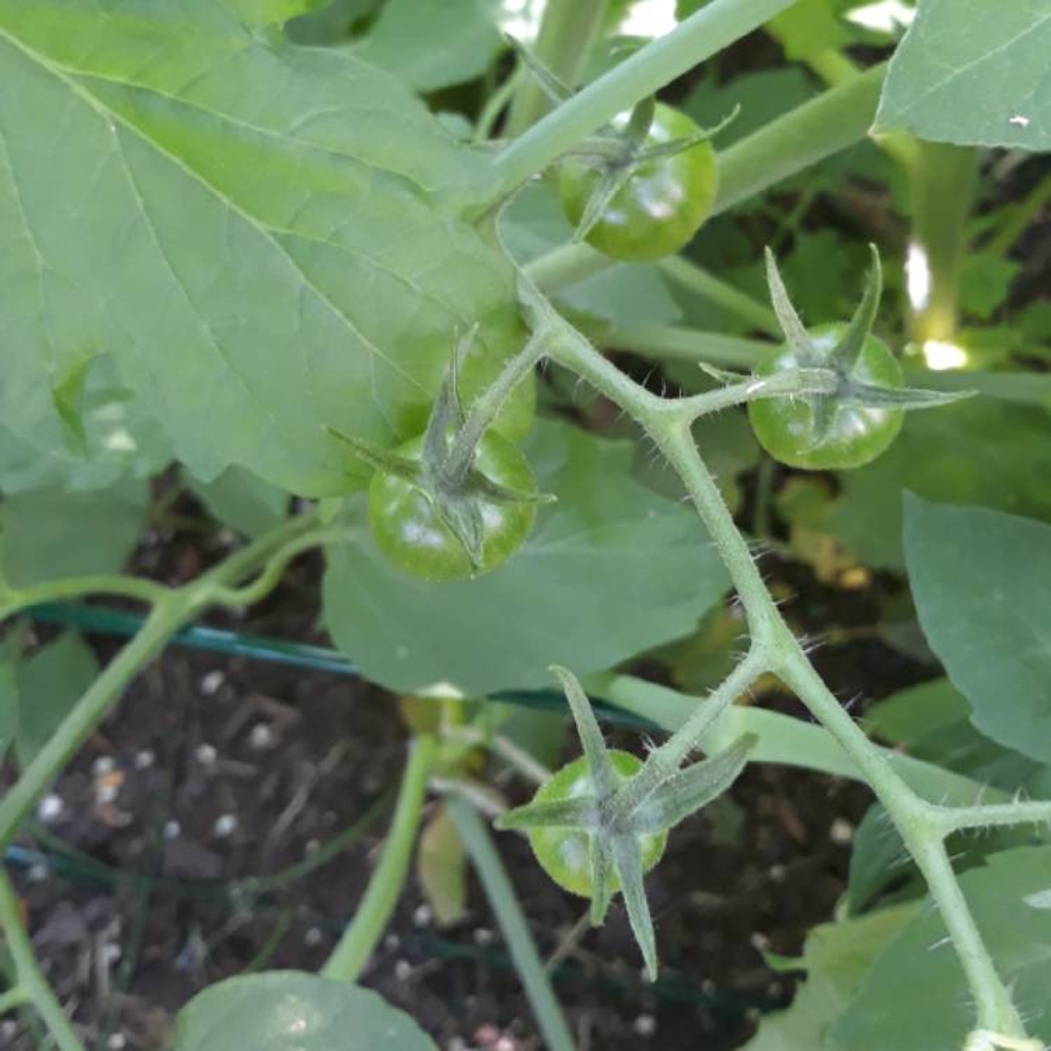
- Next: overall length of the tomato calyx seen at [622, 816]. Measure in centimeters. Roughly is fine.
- approx. 3 centimeters
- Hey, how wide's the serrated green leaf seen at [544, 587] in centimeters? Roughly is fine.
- approx. 3 centimeters
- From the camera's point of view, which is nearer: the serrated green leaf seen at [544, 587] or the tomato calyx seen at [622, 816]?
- the tomato calyx
